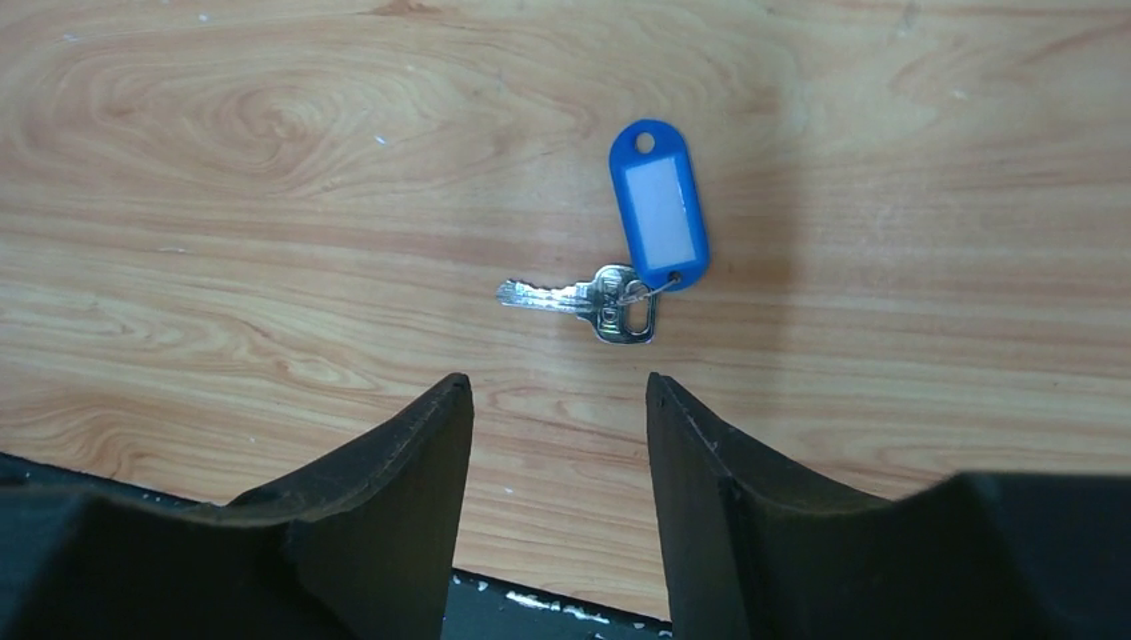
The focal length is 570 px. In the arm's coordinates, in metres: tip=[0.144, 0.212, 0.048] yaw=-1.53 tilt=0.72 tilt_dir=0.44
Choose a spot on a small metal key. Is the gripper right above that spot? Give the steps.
Small metal key: pixel (591, 299)
Going straight down, the gripper lands at: (579, 347)
Gap right in the picture ~ 0.005 m
Gap up in the picture ~ 0.016 m
Picture right, in the arm's axes = (cos(yaw), sin(yaw)) = (cos(-1.53), sin(-1.53)) = (0.041, -0.999)
Picture up, in the arm's axes = (-sin(yaw), cos(yaw)) = (0.999, 0.041)
Move = gap right * picture right + gap up * picture up = 0.005 * (0.041, -0.999) + 0.016 * (0.999, 0.041) = (0.016, -0.004) m
Goal = tip + move = (0.144, 0.212) + (0.016, -0.004) = (0.160, 0.208) m
Length of the move = sqrt(0.016**2 + (-0.004)**2) = 0.016 m
Lined up (within 0.02 m)? 0.016 < 0.02, so yes
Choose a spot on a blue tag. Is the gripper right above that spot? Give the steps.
Blue tag: pixel (650, 160)
Going straight down, the gripper lands at: (579, 347)
Gap right in the picture ~ 0.022 m
Gap up in the picture ~ 0.057 m
Picture right, in the arm's axes = (cos(yaw), sin(yaw)) = (cos(-1.53), sin(-1.53)) = (0.041, -0.999)
Picture up, in the arm's axes = (-sin(yaw), cos(yaw)) = (0.999, 0.041)
Move = gap right * picture right + gap up * picture up = 0.022 * (0.041, -0.999) + 0.057 * (0.999, 0.041) = (0.058, -0.020) m
Goal = tip + move = (0.144, 0.212) + (0.058, -0.020) = (0.202, 0.192) m
Length of the move = sqrt(0.058**2 + (-0.020)**2) = 0.061 m
Lined up (within 0.02 m)? 0.061 >= 0.02, so no
